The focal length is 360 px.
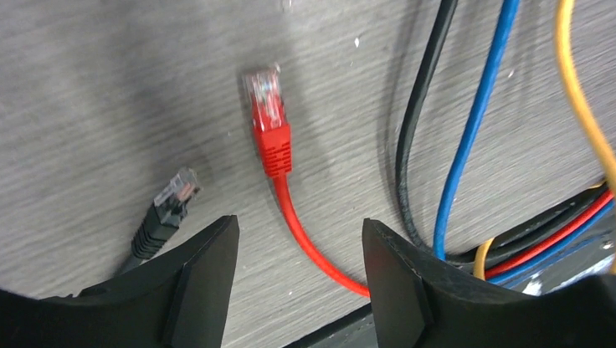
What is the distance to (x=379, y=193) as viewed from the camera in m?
0.197

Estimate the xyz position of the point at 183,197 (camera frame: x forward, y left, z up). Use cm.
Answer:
(13.8, 4.8, -0.9)

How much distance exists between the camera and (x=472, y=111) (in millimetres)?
168

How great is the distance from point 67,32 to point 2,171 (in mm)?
55

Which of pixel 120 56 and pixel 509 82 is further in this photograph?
pixel 509 82

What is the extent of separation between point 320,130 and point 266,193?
3.9 centimetres

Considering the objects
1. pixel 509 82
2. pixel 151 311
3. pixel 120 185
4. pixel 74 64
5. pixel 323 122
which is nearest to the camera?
pixel 151 311

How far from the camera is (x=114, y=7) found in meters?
0.112

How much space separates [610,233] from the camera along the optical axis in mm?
327

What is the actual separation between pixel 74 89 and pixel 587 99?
272 mm

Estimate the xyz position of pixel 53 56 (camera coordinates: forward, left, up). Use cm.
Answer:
(11.2, 8.0, 3.7)

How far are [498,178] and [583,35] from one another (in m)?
0.090

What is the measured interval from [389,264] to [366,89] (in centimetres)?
8.6

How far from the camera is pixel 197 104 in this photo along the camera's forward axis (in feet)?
0.447

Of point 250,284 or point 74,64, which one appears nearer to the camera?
point 74,64

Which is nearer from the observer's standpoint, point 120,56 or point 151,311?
point 151,311

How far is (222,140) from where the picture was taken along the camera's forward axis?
147 millimetres

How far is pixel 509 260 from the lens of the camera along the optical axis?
28.2 centimetres

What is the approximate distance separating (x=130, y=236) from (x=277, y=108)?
3.29 inches

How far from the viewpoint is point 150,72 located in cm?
12.5

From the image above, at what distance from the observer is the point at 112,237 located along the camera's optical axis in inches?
5.92

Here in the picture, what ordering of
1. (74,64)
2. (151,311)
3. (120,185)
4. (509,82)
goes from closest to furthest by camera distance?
(151,311) → (74,64) → (120,185) → (509,82)

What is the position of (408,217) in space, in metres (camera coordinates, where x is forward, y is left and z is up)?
(0.204, -0.057, -0.025)
